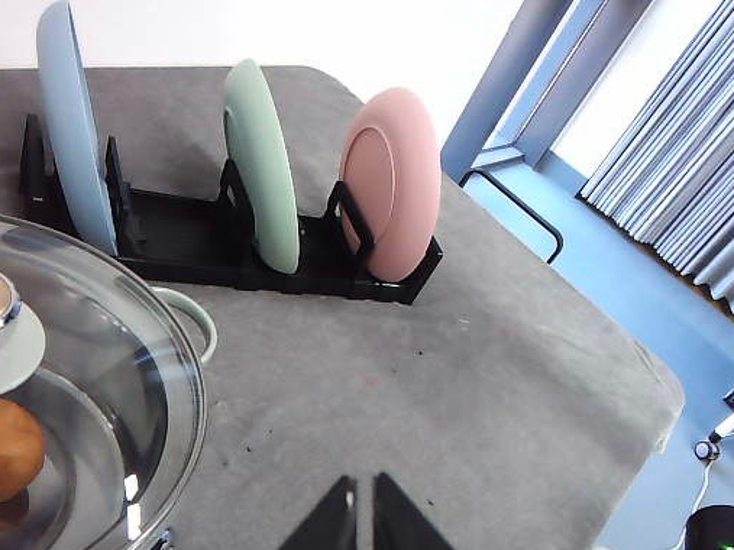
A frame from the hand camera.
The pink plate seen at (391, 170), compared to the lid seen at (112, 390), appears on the right side in the image.
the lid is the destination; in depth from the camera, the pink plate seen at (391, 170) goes closer
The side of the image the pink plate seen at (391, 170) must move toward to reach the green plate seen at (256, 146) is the left.
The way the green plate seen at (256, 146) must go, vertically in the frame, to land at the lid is down.
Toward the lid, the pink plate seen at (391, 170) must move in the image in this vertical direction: down.
